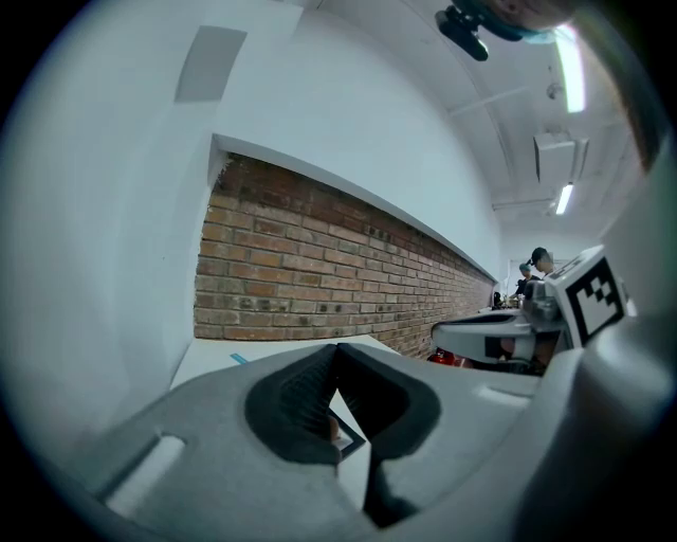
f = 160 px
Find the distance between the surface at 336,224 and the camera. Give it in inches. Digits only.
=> 27.9
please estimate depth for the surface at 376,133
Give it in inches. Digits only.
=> 23.4
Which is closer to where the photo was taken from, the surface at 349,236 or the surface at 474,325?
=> surface at 474,325
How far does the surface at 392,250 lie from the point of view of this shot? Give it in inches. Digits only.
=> 35.8
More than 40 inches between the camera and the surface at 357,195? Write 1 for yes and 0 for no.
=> 0
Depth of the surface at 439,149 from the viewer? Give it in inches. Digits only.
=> 35.8
